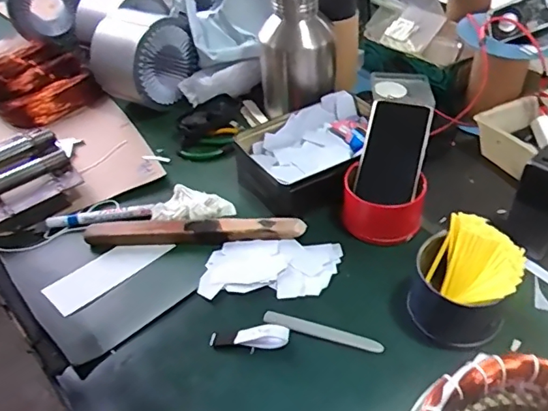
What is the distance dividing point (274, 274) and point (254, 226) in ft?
0.254

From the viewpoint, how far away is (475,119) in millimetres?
725

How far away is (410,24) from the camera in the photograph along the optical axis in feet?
2.958

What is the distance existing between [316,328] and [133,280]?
0.238 metres

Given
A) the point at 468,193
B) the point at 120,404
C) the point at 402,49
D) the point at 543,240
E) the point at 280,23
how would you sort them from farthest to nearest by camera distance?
the point at 402,49 > the point at 280,23 > the point at 468,193 > the point at 543,240 > the point at 120,404

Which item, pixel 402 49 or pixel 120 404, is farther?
pixel 402 49

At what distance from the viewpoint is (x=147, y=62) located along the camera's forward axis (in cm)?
84.8

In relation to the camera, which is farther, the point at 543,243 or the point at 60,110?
the point at 60,110

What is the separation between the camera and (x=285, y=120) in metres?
0.750

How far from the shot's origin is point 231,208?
2.281ft

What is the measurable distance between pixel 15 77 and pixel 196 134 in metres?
0.409

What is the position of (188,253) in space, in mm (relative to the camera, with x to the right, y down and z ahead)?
(-109, 61, 645)

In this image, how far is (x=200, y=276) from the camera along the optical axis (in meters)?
0.612

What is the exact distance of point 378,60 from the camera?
37.88 inches

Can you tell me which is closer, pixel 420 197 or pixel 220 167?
pixel 420 197

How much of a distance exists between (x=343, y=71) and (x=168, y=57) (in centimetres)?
31.0

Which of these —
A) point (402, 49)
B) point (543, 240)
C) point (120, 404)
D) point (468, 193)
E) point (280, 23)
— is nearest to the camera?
point (120, 404)

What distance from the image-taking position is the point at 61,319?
0.585m

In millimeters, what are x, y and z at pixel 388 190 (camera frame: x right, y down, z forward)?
(148, -19, 640)

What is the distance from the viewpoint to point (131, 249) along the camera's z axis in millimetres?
665

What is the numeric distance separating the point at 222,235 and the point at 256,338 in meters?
0.160

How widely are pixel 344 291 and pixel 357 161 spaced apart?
17.8cm

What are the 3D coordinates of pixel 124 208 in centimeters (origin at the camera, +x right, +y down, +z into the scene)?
(-20.7, 0.4, 70.8)
